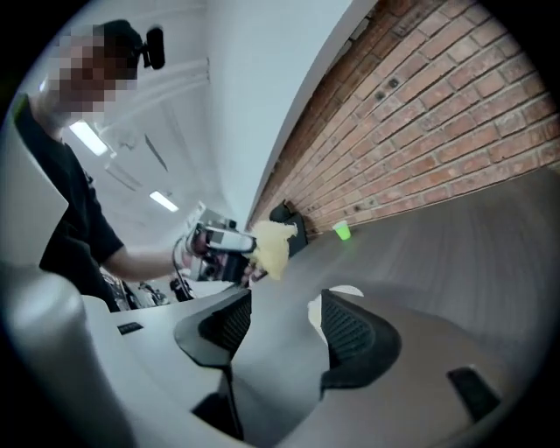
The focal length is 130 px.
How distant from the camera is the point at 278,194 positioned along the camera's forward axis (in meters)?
1.364

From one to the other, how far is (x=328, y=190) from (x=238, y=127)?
3.284 ft

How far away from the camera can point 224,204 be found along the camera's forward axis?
4.354m

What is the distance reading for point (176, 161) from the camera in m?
2.286

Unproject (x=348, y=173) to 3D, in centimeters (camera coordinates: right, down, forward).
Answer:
(34.7, -27.3, 61.1)

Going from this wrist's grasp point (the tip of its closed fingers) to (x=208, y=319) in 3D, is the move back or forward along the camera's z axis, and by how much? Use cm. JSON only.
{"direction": "back", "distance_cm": 5.3}

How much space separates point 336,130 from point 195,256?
745 mm

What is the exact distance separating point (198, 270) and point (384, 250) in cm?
50.2

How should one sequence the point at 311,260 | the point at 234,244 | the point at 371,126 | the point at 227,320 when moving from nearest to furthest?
the point at 227,320 → the point at 234,244 → the point at 371,126 → the point at 311,260

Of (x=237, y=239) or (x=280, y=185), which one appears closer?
(x=237, y=239)

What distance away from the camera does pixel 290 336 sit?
0.875ft

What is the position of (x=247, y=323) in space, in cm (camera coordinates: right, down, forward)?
(-2.6, 7.3, 8.6)

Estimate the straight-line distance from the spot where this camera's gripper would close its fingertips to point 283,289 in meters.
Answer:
0.477

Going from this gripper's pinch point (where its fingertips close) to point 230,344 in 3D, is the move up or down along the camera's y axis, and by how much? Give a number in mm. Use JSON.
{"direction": "down", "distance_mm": 21}

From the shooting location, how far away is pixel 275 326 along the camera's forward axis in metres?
0.328

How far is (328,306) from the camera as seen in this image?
0.086 m

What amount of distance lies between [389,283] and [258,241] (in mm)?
303

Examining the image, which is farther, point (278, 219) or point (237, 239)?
point (278, 219)

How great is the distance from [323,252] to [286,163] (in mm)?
736

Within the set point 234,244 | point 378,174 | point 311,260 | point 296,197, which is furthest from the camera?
point 296,197

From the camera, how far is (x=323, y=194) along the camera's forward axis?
0.844m

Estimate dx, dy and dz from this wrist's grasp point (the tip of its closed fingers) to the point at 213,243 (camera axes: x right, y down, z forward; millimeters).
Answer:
(-107, -25, 101)

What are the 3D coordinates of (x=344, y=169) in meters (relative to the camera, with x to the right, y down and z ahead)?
(0.329, -0.300, 0.621)

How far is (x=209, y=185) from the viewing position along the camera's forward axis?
3850 mm

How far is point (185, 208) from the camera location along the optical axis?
3685 millimetres

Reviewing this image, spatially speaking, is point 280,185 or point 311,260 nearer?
point 311,260

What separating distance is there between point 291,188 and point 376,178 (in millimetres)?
708
